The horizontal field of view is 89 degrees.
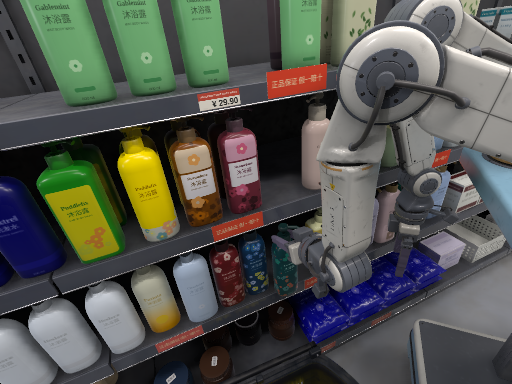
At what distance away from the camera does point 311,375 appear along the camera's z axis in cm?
77.9

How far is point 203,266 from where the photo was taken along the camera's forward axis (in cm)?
62.0

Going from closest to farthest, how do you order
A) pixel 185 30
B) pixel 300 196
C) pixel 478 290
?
1. pixel 185 30
2. pixel 300 196
3. pixel 478 290

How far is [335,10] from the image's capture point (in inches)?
20.07

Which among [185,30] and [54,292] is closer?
[185,30]

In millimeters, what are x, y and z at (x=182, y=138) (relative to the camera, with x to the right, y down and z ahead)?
(-137, -100, 482)

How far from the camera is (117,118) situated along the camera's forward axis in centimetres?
40.6

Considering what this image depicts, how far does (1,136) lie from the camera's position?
36.1cm

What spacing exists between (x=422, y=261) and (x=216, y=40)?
1.28 m

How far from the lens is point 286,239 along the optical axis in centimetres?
64.2

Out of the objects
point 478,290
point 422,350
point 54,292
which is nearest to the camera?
point 54,292

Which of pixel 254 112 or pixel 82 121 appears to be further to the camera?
pixel 254 112

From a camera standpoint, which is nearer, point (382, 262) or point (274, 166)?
point (274, 166)

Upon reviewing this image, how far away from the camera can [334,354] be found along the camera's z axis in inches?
43.94

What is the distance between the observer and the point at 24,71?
642 mm

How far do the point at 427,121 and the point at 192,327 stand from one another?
69.3 cm

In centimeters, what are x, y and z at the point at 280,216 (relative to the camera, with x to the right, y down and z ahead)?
(6.0, 6.0, 63.1)

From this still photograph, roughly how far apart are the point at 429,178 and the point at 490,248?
1.20 metres

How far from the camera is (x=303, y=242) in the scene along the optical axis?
51.0 cm

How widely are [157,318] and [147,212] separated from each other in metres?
0.32

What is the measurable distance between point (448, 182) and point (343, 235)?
31.05 inches

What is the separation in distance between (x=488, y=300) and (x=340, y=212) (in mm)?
1462

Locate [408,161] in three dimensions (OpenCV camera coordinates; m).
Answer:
(0.306, -0.061, 0.518)
